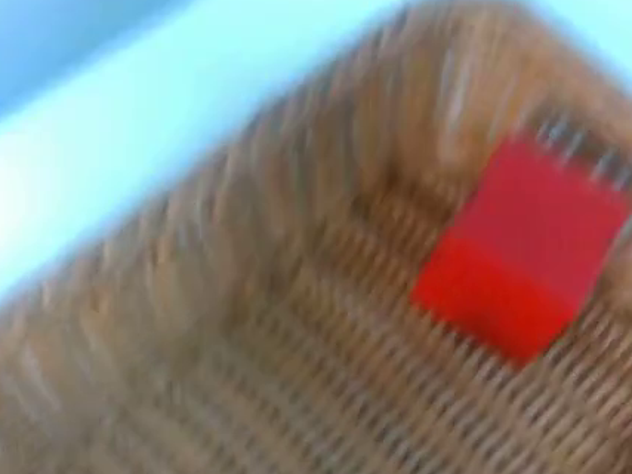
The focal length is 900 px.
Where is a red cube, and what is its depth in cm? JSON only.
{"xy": [509, 274], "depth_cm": 29.6}
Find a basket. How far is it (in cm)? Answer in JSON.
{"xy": [230, 359], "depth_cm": 32.8}
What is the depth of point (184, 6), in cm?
40.3
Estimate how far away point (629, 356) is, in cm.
34.4
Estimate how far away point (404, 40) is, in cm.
32.2
